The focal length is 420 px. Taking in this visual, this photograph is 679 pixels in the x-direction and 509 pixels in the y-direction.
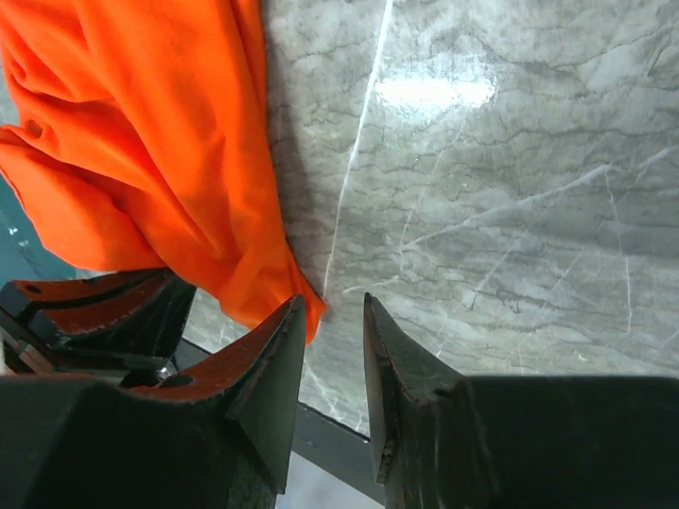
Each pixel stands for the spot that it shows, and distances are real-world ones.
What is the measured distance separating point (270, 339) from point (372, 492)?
38.0 centimetres

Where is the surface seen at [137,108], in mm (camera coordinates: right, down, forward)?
(-100, -68, 196)

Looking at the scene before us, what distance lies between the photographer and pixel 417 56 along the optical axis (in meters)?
0.139

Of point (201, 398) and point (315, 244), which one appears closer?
point (201, 398)

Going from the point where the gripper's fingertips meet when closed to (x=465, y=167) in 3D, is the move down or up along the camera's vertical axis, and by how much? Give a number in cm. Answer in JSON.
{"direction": "up", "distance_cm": 5.0}

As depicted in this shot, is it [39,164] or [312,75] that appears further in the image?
[39,164]

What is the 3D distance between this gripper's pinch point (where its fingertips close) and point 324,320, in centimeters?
12.9

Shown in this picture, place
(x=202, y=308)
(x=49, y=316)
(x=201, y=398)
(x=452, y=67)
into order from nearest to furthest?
(x=201, y=398) → (x=452, y=67) → (x=49, y=316) → (x=202, y=308)

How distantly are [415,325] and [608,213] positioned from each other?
0.375 ft

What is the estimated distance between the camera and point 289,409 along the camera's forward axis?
0.366 ft

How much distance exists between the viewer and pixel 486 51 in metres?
0.126

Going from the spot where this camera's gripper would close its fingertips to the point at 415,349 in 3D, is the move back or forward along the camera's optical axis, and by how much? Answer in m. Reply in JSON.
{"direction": "back", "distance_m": 0.054}

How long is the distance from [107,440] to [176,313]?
0.265 meters

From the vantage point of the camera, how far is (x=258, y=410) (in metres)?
0.076

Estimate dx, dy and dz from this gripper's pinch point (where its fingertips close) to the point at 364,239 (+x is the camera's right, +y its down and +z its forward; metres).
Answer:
(0.014, -0.025, 0.057)

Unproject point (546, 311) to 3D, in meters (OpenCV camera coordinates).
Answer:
(0.082, 0.024, 0.170)

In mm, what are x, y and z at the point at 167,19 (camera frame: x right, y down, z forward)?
(-71, -91, 162)

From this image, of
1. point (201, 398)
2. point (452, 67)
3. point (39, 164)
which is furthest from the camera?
point (39, 164)

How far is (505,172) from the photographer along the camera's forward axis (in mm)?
145

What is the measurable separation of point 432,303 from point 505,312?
3.6 cm

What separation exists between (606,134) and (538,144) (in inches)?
0.75

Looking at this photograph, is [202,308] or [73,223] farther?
[202,308]

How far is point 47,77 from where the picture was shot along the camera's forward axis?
0.230m

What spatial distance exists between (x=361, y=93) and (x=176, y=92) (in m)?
0.081

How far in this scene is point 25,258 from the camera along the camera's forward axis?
26.82 inches

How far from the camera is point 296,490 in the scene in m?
0.574

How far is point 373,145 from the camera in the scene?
170 mm
